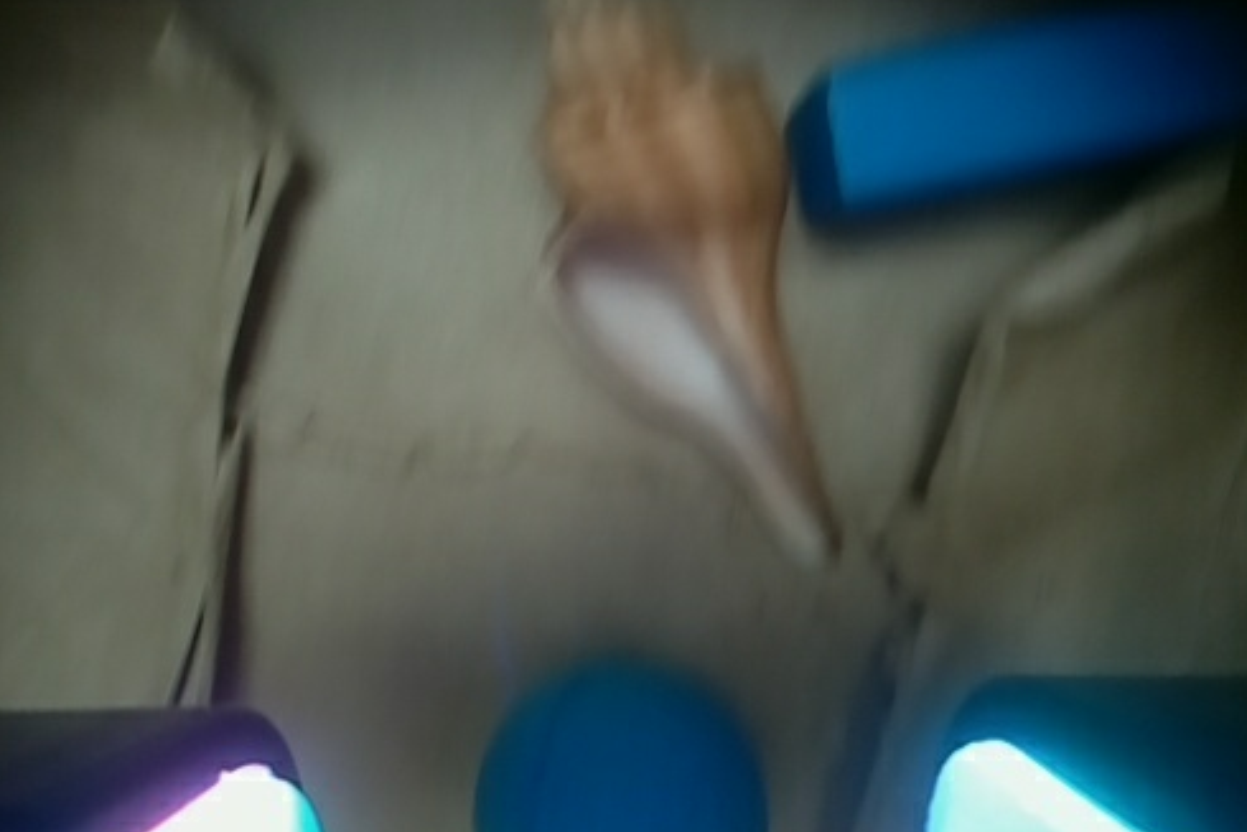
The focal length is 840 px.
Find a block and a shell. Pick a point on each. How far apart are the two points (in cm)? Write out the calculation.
Block: pixel (1037, 103), depth ≈ 9.4 cm
Shell: pixel (680, 265), depth ≈ 10.3 cm
Difference across the image ≈ 4.4 cm
Depth difference = 10.3 - 9.4 = 0.9 cm
Total distance = √(difference across the image² + depth difference²) = √(4.4² + 0.9²) = 4.5 cm
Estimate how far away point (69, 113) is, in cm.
11.4
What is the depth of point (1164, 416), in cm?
12.2
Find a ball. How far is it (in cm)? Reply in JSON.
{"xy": [622, 812], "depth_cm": 10.4}
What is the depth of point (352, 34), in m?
0.114
